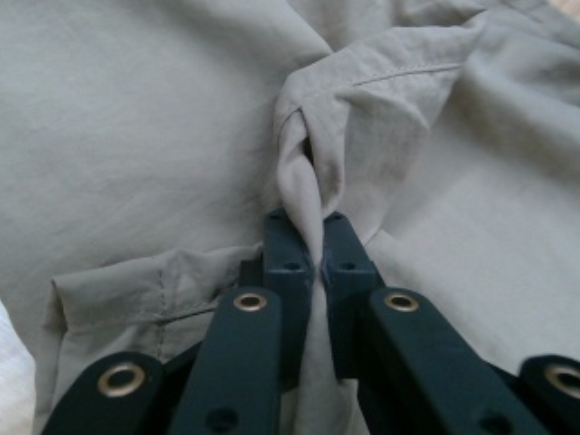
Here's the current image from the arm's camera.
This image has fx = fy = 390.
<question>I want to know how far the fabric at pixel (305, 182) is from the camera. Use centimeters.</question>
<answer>9.6 cm.</answer>
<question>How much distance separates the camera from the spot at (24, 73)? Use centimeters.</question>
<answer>10.8 cm.</answer>
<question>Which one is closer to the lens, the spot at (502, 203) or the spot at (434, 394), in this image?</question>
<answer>The spot at (434, 394).</answer>
